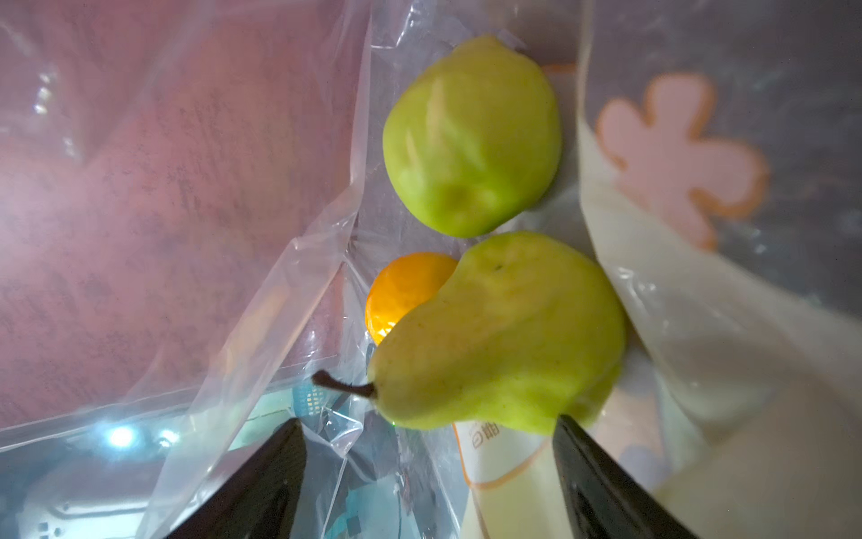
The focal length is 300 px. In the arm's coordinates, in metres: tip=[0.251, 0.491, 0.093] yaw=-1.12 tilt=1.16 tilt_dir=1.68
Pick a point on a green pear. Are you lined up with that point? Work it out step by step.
Green pear: pixel (503, 335)
Spot straight below the gripper: (522, 406)
Gap right in the image: about -0.002 m
Gap up in the image: about 0.026 m
Image right, in the arm's axes = (cos(yaw), sin(yaw)) = (cos(-1.12), sin(-1.12)) = (0.436, -0.900)
Image up, in the arm's axes = (-sin(yaw), cos(yaw)) = (0.900, 0.436)
Move = gap right * image right + gap up * image up = -0.002 * (0.436, -0.900) + 0.026 * (0.900, 0.436) = (0.023, 0.013) m
Goal = tip + move = (0.251, 0.491) + (0.023, 0.013) = (0.274, 0.504) m
Length of the move = sqrt(0.023^2 + 0.013^2) = 0.026 m
Lined up (within 0.02 m)? 0.026 >= 0.02, so no
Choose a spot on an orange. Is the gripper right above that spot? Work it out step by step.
Orange: pixel (405, 288)
Spot straight below the gripper: (522, 406)
Gap right in the image: about -0.077 m
Gap up in the image: about 0.026 m
Image right, in the arm's axes = (cos(yaw), sin(yaw)) = (cos(-1.12), sin(-1.12)) = (0.436, -0.900)
Image up, in the arm's axes = (-sin(yaw), cos(yaw)) = (0.900, 0.436)
Move = gap right * image right + gap up * image up = -0.077 * (0.436, -0.900) + 0.026 * (0.900, 0.436) = (-0.010, 0.081) m
Goal = tip + move = (0.251, 0.491) + (-0.010, 0.081) = (0.241, 0.572) m
Length of the move = sqrt((-0.010)^2 + 0.081^2) = 0.082 m
Lined up (within 0.02 m)? 0.082 >= 0.02, so no
